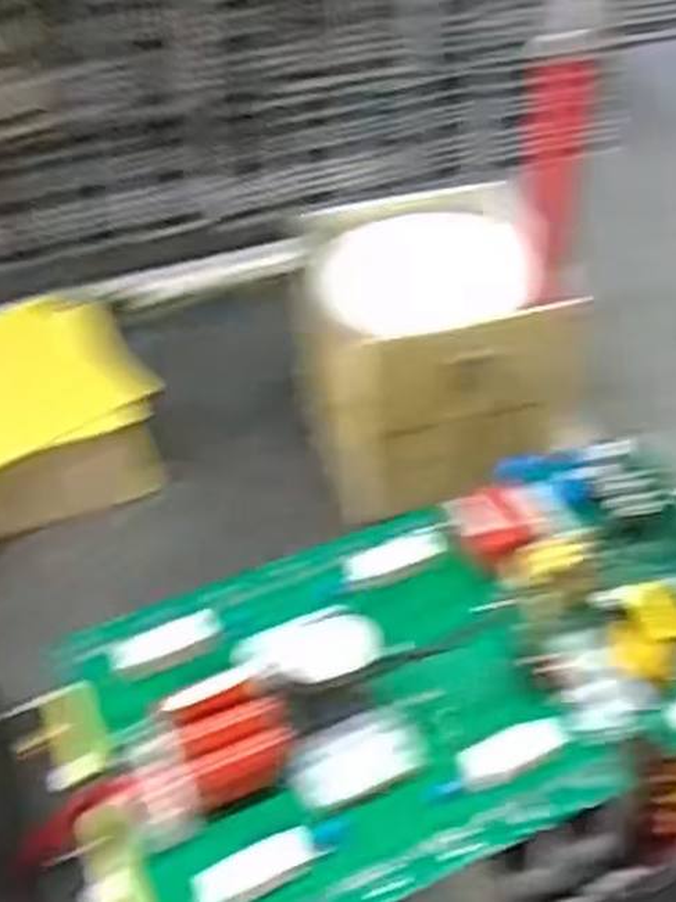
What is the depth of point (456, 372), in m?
0.470
